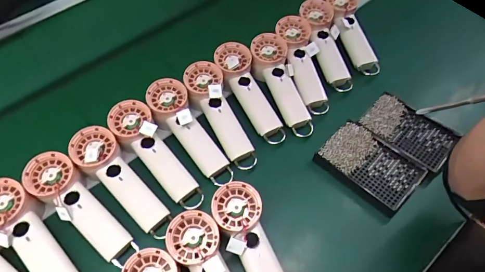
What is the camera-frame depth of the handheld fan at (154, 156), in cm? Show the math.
Edge pixels: (117, 103), (196, 208)
Real span across the line of sight ~ 19.1 cm
Span in pixels = sqrt((196 - 117)**2 + (208 - 103)**2) = 131 px
Focal length ~ 340 px
Distance from the camera = focal length * real span / span in pixels = 340 * 19.1 / 131 = 49.6 cm
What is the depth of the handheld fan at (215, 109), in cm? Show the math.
Edge pixels: (195, 62), (241, 170)
Real span across the line of sight ~ 18.4 cm
Span in pixels = sqrt((241 - 195)**2 + (170 - 62)**2) = 117 px
Distance from the camera = focal length * real span / span in pixels = 340 * 18.4 / 117 = 53.5 cm
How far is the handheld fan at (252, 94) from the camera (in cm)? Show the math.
Edge pixels: (225, 42), (279, 143)
Real span across the line of sight ~ 19.2 cm
Span in pixels = sqrt((279 - 225)**2 + (143 - 42)**2) = 115 px
Distance from the camera = focal length * real span / span in pixels = 340 * 19.2 / 115 = 56.8 cm
